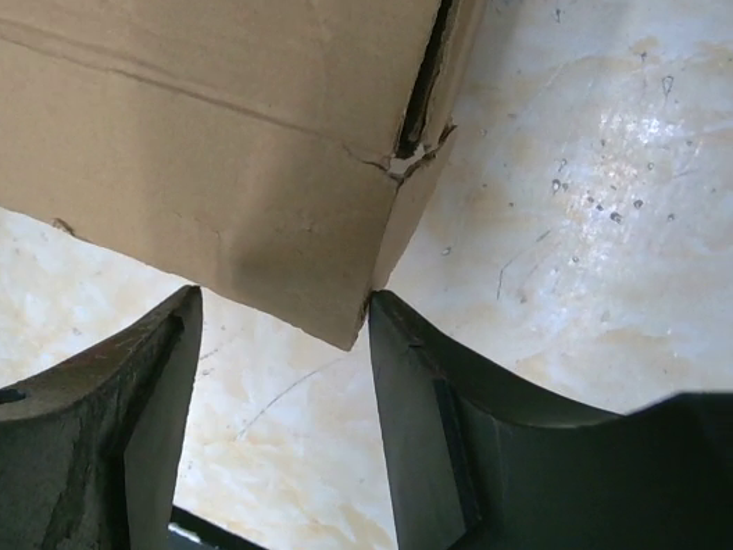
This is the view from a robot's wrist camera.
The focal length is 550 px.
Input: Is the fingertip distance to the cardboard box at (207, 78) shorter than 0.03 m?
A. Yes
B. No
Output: B.
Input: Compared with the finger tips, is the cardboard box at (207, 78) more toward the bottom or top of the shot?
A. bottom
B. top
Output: B.
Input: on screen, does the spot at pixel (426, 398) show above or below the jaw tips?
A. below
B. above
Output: A.
